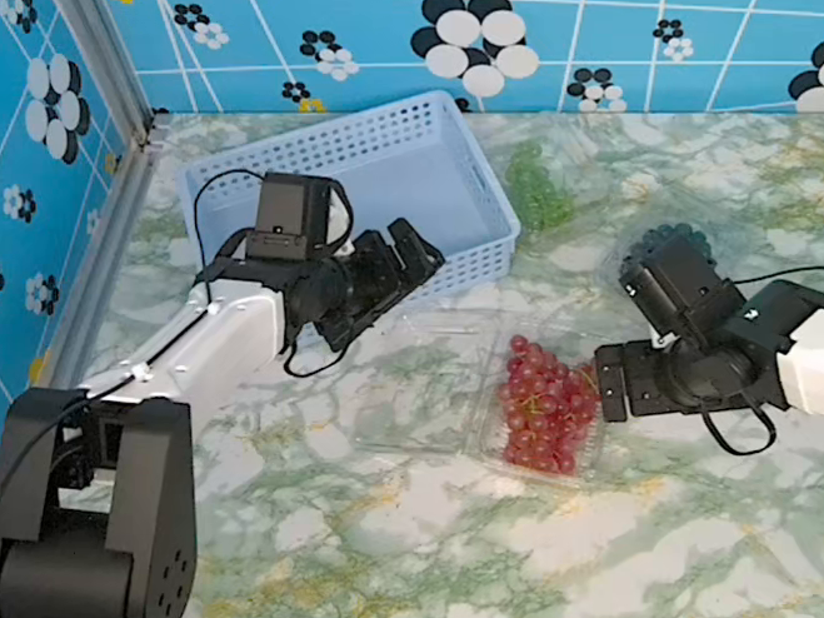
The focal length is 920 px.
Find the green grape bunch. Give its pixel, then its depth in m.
(535, 194), 1.126 m
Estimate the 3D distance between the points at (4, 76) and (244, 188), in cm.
28.6
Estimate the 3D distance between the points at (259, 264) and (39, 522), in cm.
26.2
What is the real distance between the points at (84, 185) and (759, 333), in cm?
90.0
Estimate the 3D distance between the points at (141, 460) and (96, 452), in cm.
5.3
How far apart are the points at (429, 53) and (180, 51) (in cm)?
32.1
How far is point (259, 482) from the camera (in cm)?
92.2
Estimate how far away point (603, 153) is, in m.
1.20
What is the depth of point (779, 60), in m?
1.20
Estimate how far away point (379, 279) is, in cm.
84.0
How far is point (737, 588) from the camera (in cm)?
85.2
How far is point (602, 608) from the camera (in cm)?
84.3
